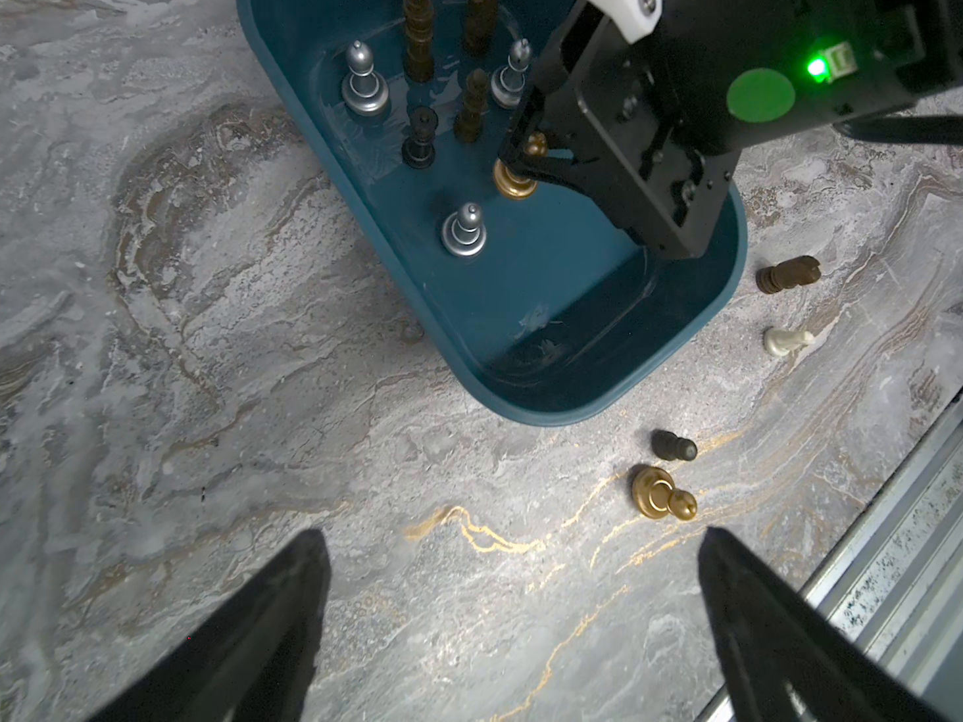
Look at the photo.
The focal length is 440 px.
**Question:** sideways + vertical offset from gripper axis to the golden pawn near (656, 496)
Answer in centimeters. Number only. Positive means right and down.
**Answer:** (7.4, 10.4)

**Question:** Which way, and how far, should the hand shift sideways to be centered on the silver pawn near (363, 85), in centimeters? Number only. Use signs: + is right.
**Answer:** -8.2

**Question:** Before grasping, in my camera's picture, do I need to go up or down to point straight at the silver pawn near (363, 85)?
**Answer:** up

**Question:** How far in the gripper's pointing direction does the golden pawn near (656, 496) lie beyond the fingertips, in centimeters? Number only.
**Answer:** 10.6

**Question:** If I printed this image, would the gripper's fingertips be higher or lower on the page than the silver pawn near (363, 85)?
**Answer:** lower

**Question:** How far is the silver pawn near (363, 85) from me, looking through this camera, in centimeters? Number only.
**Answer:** 23.5

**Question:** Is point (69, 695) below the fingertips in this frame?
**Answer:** yes

